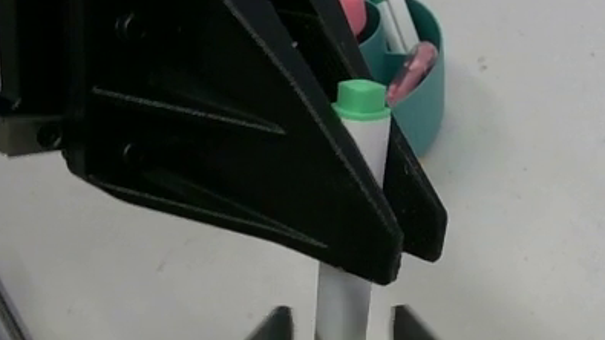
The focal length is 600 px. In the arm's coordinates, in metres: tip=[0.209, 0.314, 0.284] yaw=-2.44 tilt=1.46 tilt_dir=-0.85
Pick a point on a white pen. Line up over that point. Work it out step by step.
White pen: at (339, 316)
Going straight down, the gripper lands at: (341, 305)
Gap right in the picture ~ 0.002 m
Gap up in the picture ~ -0.008 m
Picture right, in the arm's axes = (cos(yaw), sin(yaw)) = (cos(-2.44), sin(-2.44)) = (-0.764, -0.645)
Picture up, in the arm's axes = (-sin(yaw), cos(yaw)) = (0.645, -0.764)
Move = gap right * picture right + gap up * picture up = 0.002 * (-0.764, -0.645) + (-0.008) * (0.645, -0.764) = (-0.007, 0.005) m
New position = tip + move = (0.209, 0.314) + (-0.007, 0.005) = (0.202, 0.319) m
Distance to move = sqrt((-0.007)**2 + 0.005**2) = 0.009 m
Lined up before moving (within 0.02 m)? 0.009 < 0.02, so yes
